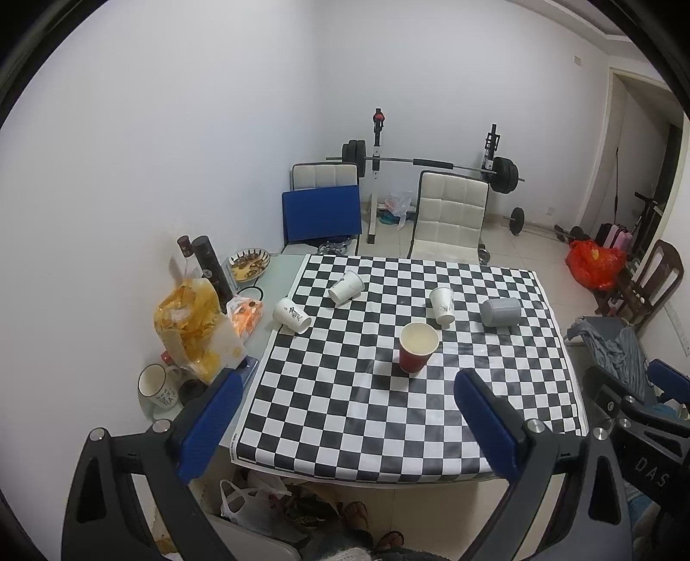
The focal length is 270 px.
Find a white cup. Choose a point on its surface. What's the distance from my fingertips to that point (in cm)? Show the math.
Where the fingertips would meet: at (346, 360), depth: about 13.1 cm
White cup: at (443, 304), depth: about 70.6 cm
Ahead = object depth - fingertip depth = 70.6 - 13.1 = 57.5 cm
Right of the fingertips: about 27.0 cm
Down from the fingertips: about 0.2 cm
Total distance = sqrt(ahead^2 + right^2 + down^2) = sqrt(57.5^2 + 27.0^2 + 0.2^2) = 63.5 cm
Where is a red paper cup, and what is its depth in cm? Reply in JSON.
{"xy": [417, 348], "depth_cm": 57.6}
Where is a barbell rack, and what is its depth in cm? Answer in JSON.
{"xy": [431, 162], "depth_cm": 196.5}
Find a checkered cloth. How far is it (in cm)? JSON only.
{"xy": [345, 410], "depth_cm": 56.1}
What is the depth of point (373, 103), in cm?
194.0
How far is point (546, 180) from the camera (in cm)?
210.5
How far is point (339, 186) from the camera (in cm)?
152.1
